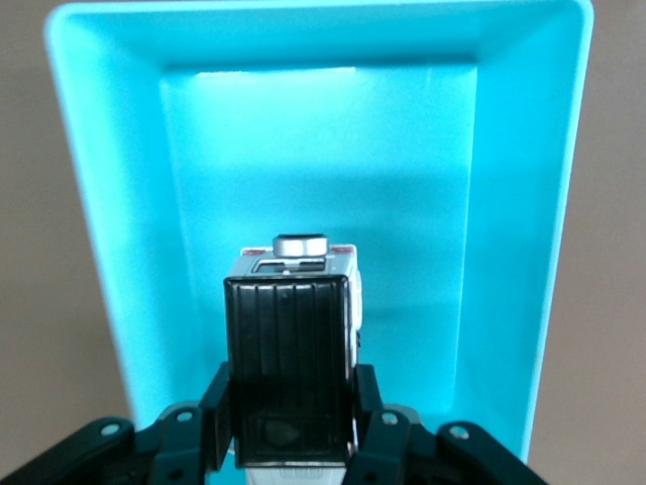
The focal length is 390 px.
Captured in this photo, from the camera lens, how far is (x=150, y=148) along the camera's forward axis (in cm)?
24.6

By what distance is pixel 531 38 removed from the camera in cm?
20.9

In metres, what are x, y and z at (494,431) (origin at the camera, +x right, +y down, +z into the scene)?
(0.124, 0.138, 0.284)

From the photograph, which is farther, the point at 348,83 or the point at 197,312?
the point at 197,312

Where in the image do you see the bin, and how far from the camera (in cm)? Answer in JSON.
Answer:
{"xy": [526, 253], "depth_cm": 23.4}

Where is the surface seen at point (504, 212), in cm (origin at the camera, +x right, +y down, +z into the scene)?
(11.7, -2.0, 25.4)

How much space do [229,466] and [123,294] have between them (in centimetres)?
10.9

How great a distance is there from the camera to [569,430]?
0.37 meters

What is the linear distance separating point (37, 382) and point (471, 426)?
1.211ft

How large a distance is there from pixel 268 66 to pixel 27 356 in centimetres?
30.6

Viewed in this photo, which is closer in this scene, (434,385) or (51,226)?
(51,226)

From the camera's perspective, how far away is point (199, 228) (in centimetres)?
29.4

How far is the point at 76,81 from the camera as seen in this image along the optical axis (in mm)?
177

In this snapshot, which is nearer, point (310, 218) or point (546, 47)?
point (546, 47)

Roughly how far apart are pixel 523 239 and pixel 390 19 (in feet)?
0.48

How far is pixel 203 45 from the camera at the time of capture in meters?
0.22

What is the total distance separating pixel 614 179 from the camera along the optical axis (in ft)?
0.98

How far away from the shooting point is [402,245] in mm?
308

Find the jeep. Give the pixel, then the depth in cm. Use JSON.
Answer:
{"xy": [293, 343], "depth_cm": 13.3}
